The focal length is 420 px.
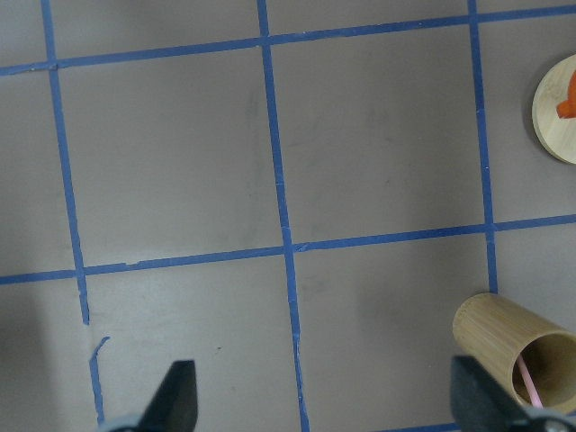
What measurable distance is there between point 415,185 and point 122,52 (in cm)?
36.8

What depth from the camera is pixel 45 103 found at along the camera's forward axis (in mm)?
476

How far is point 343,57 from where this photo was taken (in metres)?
0.476

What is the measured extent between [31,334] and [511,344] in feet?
1.726

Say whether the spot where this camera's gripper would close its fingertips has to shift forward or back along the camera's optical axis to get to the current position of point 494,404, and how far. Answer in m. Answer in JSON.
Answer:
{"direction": "back", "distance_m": 0.046}

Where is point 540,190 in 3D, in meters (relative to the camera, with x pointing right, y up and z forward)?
(0.294, 0.030, 0.490)

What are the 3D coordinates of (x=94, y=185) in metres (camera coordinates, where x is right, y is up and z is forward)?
(-0.226, 0.035, 0.485)

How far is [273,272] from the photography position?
0.494 m

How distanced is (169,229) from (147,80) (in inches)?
6.78

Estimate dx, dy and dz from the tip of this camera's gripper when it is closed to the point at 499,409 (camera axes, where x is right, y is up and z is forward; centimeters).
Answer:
(4.4, 0.6, -4.9)

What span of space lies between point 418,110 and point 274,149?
173 millimetres

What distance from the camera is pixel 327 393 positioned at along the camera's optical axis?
0.506 m

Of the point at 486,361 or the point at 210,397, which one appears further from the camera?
the point at 210,397

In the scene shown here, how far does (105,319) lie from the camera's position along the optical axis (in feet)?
1.630

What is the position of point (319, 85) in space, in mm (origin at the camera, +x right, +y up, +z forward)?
(34, 150, 478)

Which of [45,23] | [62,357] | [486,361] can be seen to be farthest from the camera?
[62,357]

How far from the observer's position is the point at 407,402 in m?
0.508

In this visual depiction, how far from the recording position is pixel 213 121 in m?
0.480

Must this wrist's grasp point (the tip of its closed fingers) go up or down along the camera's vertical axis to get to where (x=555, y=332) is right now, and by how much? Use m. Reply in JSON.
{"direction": "down", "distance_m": 0.047}

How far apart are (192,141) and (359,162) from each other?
0.195 m

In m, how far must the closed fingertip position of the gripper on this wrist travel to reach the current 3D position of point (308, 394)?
0.380

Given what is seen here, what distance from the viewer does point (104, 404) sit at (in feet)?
1.657

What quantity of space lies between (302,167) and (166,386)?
0.379m

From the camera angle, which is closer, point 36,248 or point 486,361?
point 486,361

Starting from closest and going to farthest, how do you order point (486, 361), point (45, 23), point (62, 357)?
point (486, 361)
point (45, 23)
point (62, 357)

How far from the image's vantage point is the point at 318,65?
476 millimetres
